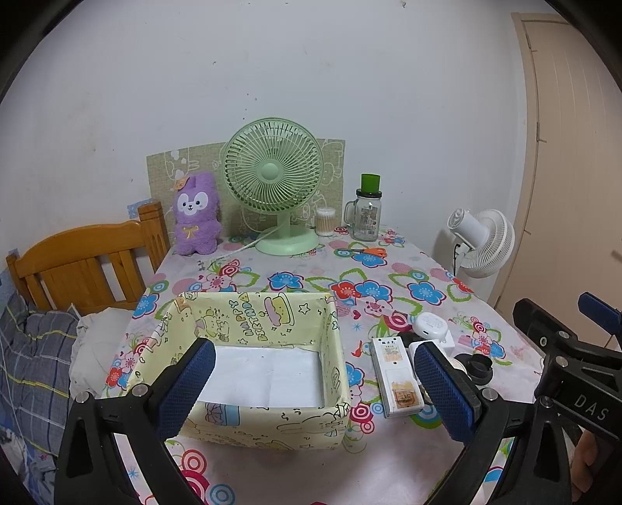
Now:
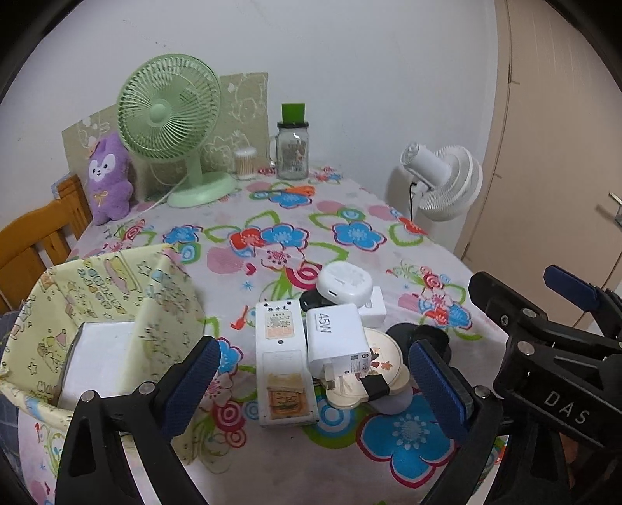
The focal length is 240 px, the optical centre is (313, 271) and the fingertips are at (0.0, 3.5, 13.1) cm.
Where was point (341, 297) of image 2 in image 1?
[431, 335]
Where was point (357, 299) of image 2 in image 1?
[440, 336]
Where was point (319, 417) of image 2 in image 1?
[424, 406]
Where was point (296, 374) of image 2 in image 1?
[408, 382]
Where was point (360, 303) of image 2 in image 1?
[440, 339]
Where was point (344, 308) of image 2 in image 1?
[434, 342]
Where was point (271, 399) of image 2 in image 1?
[396, 396]
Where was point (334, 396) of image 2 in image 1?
[428, 397]
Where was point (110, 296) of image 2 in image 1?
[256, 326]
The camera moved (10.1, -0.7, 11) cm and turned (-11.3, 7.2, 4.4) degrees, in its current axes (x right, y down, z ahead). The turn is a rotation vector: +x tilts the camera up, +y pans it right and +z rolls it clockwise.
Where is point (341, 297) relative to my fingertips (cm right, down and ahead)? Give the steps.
Match in image 1: (431, 335)
Lens distortion: too large to triangulate
Estimated depth ≈ 20.9 cm
Right of the camera = (x - centre x) * depth / focal length = (341 - 313) * 20.9 / 240 = 2.4 cm
Down from the camera = (y - centre y) * depth / focal length = (297 - 271) * 20.9 / 240 = 2.3 cm
Offset = (right, down, depth) - fingertips = (2.4, 2.3, 20.9) - (0.0, 3.5, 13.1) = (2.4, -1.2, 7.8) cm
Between the fingers? no
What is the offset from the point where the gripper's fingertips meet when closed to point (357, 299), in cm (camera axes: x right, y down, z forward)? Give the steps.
Match in image 1: (440, 336)
Lens distortion: too large to triangulate
Estimated depth ≈ 20.8 cm
Right of the camera = (x - centre x) * depth / focal length = (357 - 313) * 20.8 / 240 = 3.8 cm
Down from the camera = (y - centre y) * depth / focal length = (299 - 271) * 20.8 / 240 = 2.4 cm
Offset = (right, down, depth) - fingertips = (3.8, 2.4, 20.8) - (0.0, 3.5, 13.1) = (3.8, -1.1, 7.7) cm
Between the fingers? no
